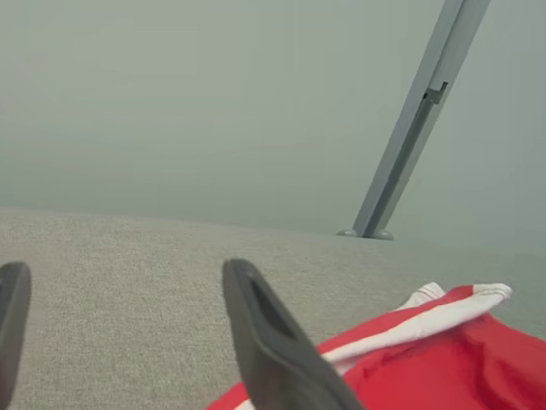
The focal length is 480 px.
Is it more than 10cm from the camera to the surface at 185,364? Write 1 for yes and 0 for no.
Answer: 1
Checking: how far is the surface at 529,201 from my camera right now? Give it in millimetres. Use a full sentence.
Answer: The surface at 529,201 lies at roughly 1021mm from the camera.
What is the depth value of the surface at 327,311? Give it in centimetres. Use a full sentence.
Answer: Relative to the camera, the surface at 327,311 sits at a depth of 36.5cm.
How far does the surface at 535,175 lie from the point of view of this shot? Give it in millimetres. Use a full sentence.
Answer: The z-distance from the camera to the surface at 535,175 is 995mm.
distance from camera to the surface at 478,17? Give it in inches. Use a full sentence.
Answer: The surface at 478,17 lies at roughly 32.2in from the camera.
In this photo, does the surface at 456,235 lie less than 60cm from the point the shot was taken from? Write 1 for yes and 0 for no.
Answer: 0
